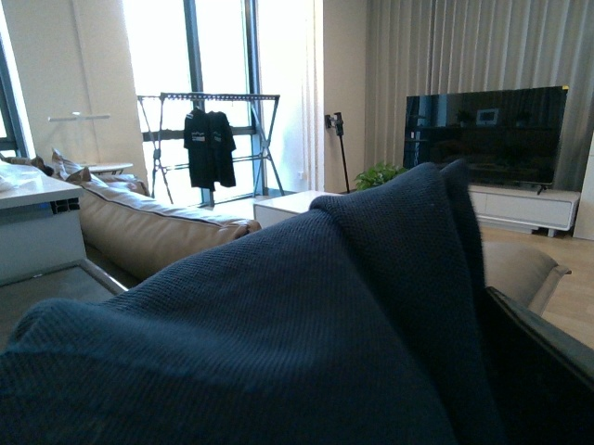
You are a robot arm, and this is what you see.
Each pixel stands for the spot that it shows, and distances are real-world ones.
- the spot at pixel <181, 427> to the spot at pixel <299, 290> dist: 3.3 cm.
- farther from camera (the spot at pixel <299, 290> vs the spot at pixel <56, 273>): The spot at pixel <56, 273>.
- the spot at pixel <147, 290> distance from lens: 7.8 cm.
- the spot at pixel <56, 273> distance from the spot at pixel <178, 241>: 20.6 cm.
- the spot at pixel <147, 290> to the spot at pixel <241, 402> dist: 3.0 cm.
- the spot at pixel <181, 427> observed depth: 6.4 cm.
